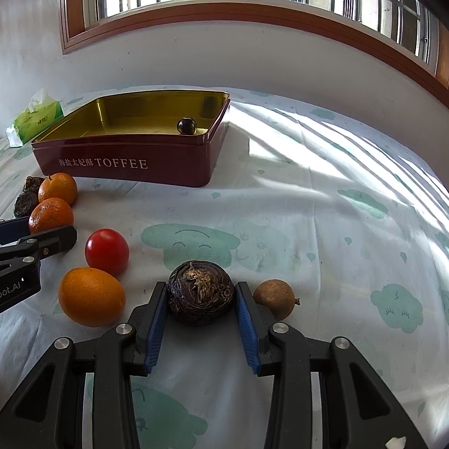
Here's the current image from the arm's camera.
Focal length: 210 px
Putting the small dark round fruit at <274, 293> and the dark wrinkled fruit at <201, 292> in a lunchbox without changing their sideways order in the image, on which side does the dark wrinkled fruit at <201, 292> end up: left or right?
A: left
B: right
A
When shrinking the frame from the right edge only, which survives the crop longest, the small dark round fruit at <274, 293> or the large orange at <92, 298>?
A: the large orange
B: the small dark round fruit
A
